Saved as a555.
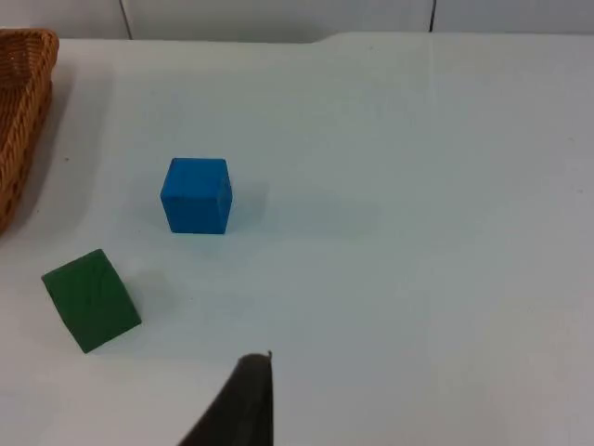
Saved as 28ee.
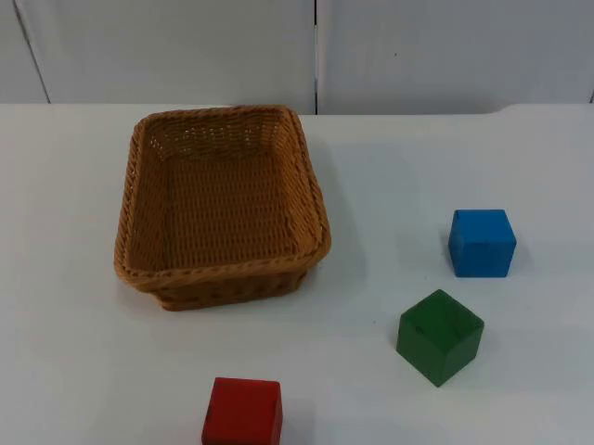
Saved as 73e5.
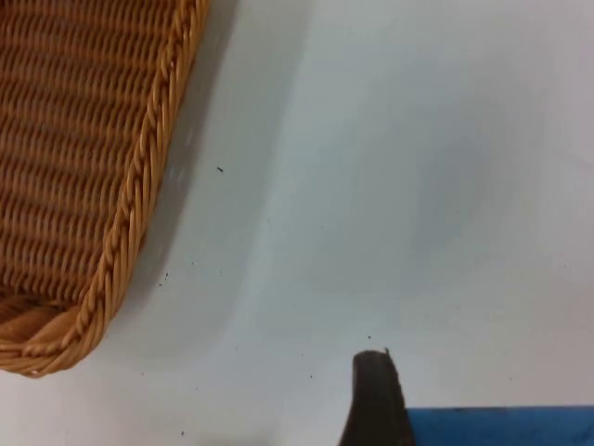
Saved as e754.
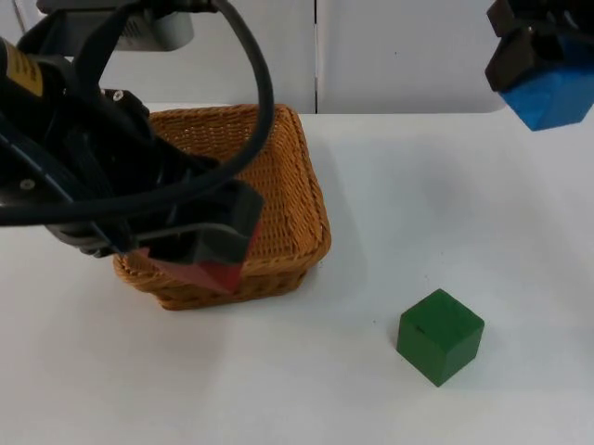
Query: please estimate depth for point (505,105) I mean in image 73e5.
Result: 33.9 centimeters
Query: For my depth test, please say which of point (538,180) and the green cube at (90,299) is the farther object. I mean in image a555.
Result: Point (538,180)
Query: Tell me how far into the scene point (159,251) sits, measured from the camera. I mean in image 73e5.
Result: 35.0 centimeters
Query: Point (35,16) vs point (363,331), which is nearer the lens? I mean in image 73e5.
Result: Point (363,331)
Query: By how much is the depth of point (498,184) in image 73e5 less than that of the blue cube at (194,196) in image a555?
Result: 15.2 centimeters
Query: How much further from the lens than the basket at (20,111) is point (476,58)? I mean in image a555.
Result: 14.2 centimeters
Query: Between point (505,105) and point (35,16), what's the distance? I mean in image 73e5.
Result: 31.0 centimeters
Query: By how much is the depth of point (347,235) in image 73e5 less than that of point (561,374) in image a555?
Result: 8.3 centimeters
